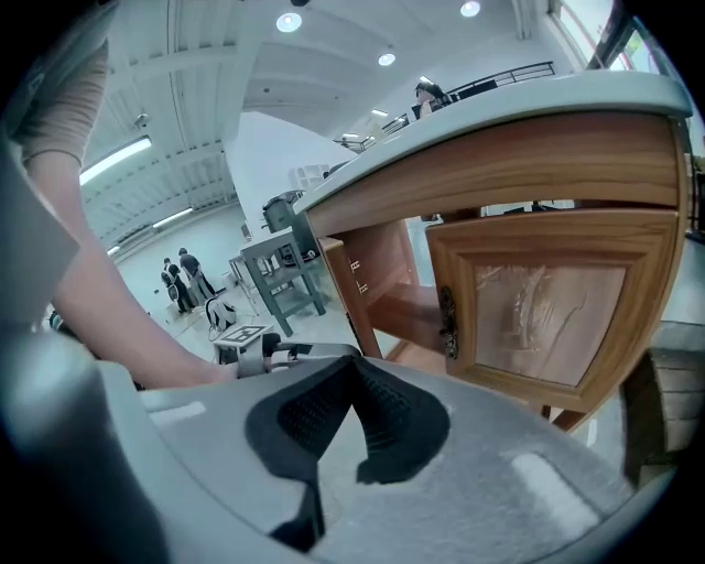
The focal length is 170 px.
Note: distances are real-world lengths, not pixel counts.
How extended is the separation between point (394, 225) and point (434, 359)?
0.50m

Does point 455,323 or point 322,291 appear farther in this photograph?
point 322,291

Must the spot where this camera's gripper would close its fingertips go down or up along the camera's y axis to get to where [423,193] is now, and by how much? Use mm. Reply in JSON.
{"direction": "up", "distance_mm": 136}

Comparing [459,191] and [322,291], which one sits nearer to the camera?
[459,191]

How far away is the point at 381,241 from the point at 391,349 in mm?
395

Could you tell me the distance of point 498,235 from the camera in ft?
0.40

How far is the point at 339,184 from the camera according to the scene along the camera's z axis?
21.6cm

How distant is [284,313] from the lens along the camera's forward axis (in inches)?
44.55

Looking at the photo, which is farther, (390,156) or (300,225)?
(300,225)

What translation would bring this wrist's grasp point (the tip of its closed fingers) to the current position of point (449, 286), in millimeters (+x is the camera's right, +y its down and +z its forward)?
(124, -36, 77)

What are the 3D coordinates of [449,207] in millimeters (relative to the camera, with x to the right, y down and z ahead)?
(95, -64, 144)

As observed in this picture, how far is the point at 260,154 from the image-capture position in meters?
2.32

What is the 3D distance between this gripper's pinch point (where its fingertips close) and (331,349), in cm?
9.4

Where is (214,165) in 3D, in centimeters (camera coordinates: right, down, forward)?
(-273.0, -209.7, 233.0)

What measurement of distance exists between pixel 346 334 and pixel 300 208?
0.92 metres

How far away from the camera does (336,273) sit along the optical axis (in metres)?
0.39

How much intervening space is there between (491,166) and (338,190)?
19.9 cm

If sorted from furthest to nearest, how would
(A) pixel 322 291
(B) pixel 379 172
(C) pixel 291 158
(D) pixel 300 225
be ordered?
(C) pixel 291 158
(D) pixel 300 225
(A) pixel 322 291
(B) pixel 379 172

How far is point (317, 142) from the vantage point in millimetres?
3232

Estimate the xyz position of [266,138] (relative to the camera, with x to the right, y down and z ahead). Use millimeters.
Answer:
(-1631, -2509, 2372)

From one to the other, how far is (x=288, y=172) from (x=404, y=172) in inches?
135.93

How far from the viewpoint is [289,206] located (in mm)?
2018

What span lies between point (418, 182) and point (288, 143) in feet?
12.66

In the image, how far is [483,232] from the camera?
132 mm

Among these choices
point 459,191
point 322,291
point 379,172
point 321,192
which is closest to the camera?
point 459,191

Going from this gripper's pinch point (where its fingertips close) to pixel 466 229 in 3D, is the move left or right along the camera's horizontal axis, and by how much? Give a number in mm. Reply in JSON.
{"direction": "right", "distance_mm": 119}

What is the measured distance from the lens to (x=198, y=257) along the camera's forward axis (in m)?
3.34
